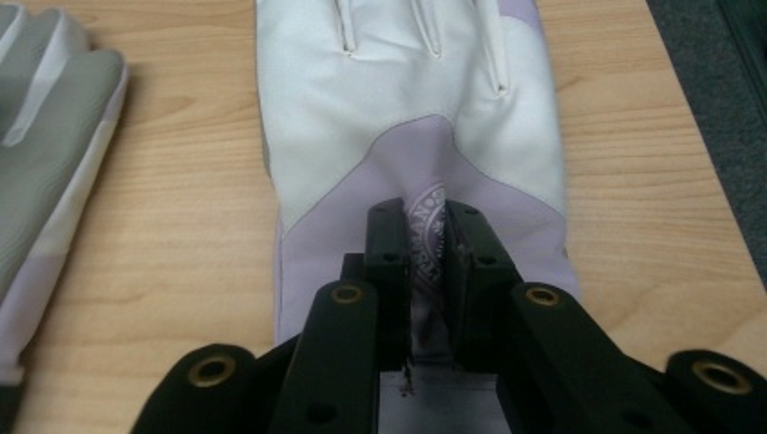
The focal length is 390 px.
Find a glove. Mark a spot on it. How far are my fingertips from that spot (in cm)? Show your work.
Where the fingertips would meet: at (414, 239), depth ≈ 11.2 cm
Glove: at (406, 87), depth ≈ 9.4 cm
Forward = object depth - fingertip depth = 9.4 - 11.2 = -1.8 cm
Right of the fingertips ≈ -0.3 cm
Down from the fingertips ≈ -3.7 cm
Total distance = sqrt(forward^2 + right^2 + down^2) = sqrt((-1.8)^2 + (-0.3)^2 + (-3.7)^2) = 4.1 cm
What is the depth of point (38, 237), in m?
0.142
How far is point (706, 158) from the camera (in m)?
0.159
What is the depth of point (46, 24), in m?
0.187
